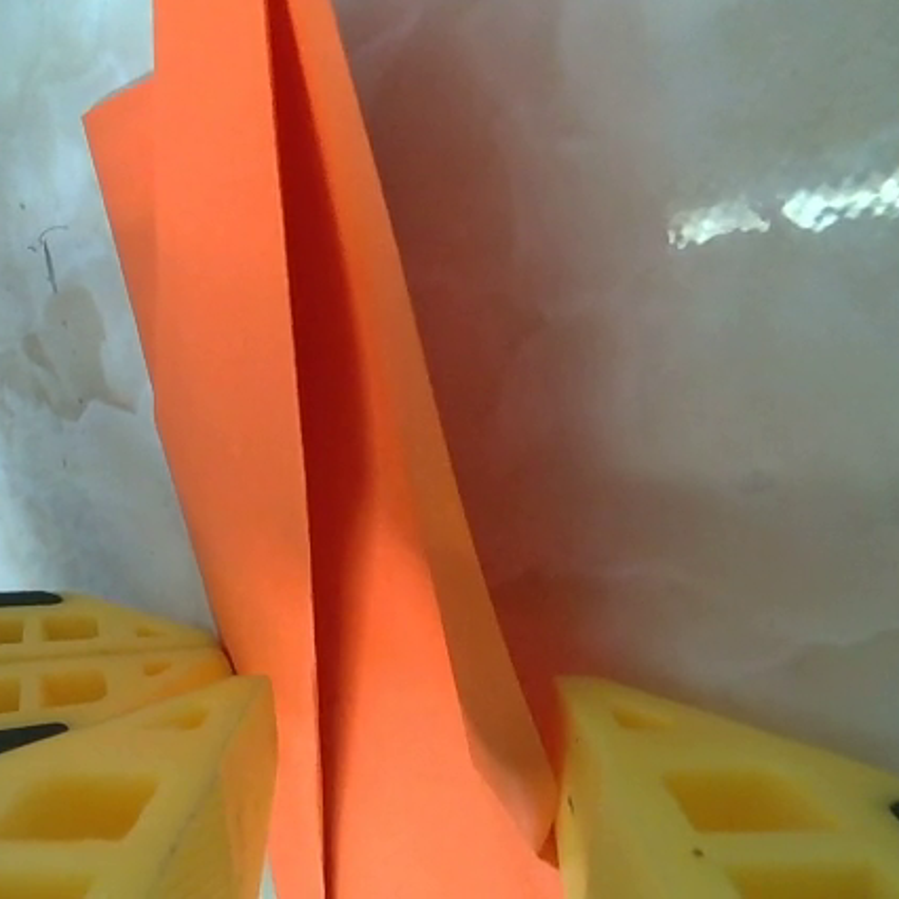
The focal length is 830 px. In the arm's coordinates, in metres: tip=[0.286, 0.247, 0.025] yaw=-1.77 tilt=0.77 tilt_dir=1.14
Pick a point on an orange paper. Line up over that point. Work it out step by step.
Orange paper: at (353, 513)
Spot straight below the gripper: (505, 650)
Offset right in the image ≈ -0.022 m
Offset up in the image ≈ 0.014 m
Image right, in the arm's axes = (cos(yaw), sin(yaw)) = (cos(-1.77), sin(-1.77)) = (-0.198, -0.980)
Image up, in the arm's axes = (-sin(yaw), cos(yaw)) = (0.980, -0.198)
Move = offset right · image right + offset up · image up = -0.022 · (-0.198, -0.980) + 0.014 · (0.980, -0.198) = (0.018, 0.019) m
Target = tip + move = (0.286, 0.247) + (0.018, 0.019) = (0.304, 0.266) m
Distance to move = √(0.018² + 0.019²) = 0.026 m
Lined up already (within 0.02 m)? 0.026 ≥ 0.02, so no
